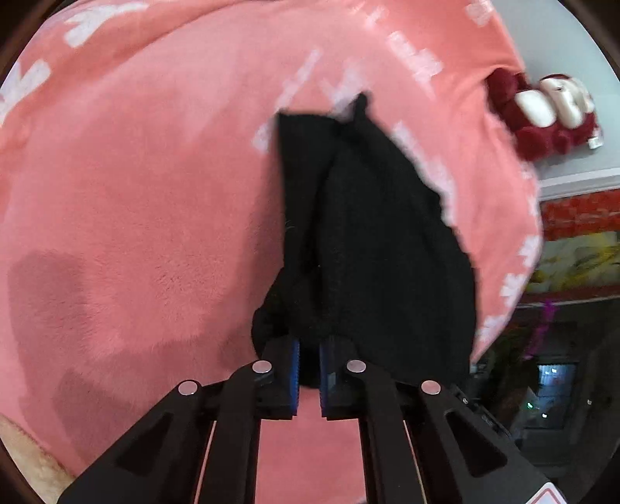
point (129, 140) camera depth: 109 millimetres
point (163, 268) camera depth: 117 millimetres
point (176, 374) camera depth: 113 millimetres
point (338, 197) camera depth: 167 millimetres
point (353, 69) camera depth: 246 millimetres
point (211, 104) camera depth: 139 millimetres
